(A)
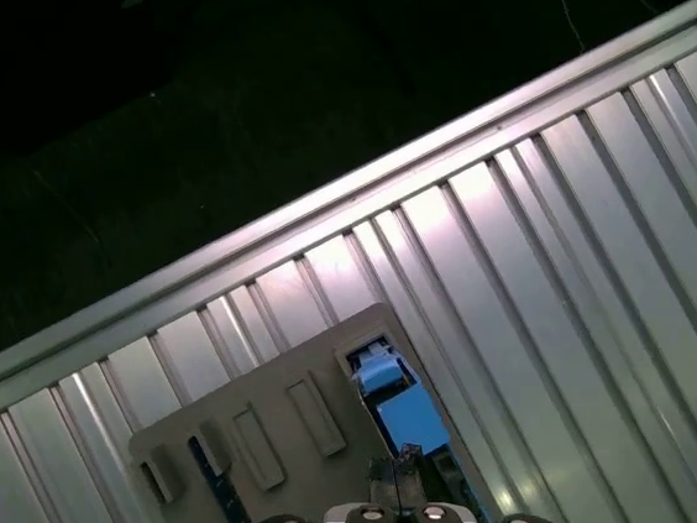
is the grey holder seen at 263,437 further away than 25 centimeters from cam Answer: Yes.
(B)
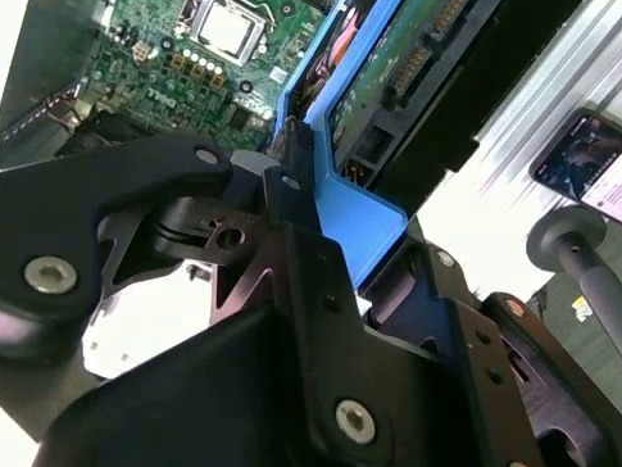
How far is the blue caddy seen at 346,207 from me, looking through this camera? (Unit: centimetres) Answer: 12.5 centimeters.
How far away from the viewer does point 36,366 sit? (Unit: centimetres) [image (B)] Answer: 6.7 centimeters.
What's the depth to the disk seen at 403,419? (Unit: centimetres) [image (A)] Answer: 19.4 centimeters.
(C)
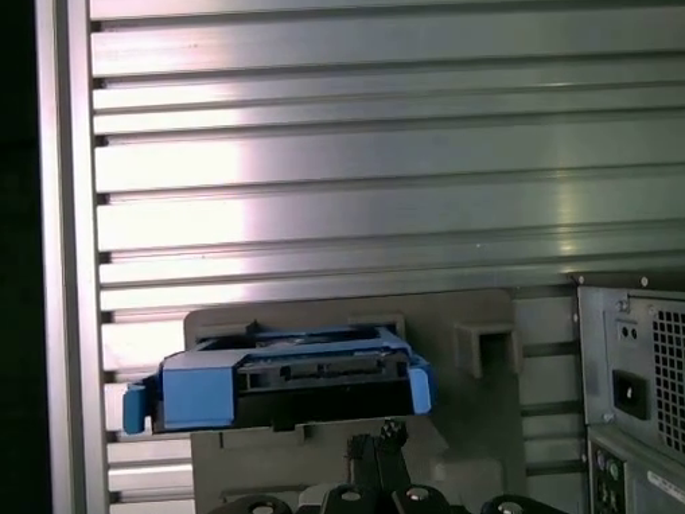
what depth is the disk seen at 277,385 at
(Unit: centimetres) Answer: 20.3 centimeters.
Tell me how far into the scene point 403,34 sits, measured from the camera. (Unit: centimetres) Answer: 36.3 centimeters.
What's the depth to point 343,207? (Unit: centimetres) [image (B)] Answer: 12.5 centimeters.
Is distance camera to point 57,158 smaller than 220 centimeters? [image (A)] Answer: Yes.
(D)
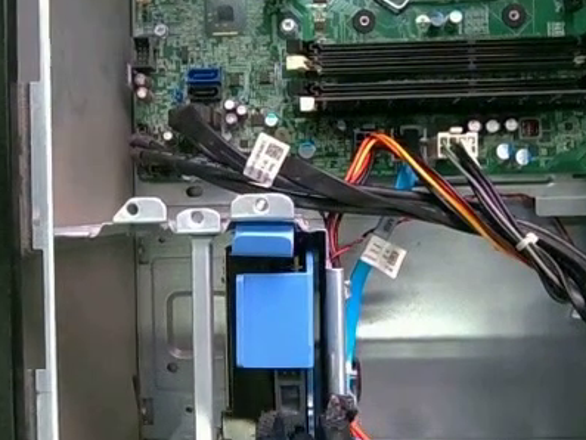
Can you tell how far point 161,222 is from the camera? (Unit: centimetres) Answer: 16.0 centimeters.
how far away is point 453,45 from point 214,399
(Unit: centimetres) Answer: 20.9 centimeters.
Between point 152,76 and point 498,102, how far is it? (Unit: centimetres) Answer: 17.2 centimeters.
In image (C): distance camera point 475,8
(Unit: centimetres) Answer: 36.4 centimeters.
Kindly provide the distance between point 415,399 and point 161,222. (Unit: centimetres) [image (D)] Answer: 21.0 centimeters.
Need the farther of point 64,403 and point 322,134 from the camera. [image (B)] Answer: Point 322,134.
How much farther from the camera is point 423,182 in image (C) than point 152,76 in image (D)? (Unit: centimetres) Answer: 6.3 centimeters.
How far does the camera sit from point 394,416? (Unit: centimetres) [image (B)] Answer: 7.6 centimeters.
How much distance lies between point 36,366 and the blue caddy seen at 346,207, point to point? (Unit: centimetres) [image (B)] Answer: 7.7 centimeters.
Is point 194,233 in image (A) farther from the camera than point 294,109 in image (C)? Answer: Yes.
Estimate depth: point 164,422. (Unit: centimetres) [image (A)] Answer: 34.0 centimeters.
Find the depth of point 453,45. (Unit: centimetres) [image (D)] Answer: 28.8 centimeters.
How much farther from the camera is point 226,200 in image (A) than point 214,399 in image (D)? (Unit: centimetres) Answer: 98.7 centimeters.
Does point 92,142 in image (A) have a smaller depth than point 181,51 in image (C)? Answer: No.
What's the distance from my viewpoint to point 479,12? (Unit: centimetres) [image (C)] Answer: 36.4 centimeters.
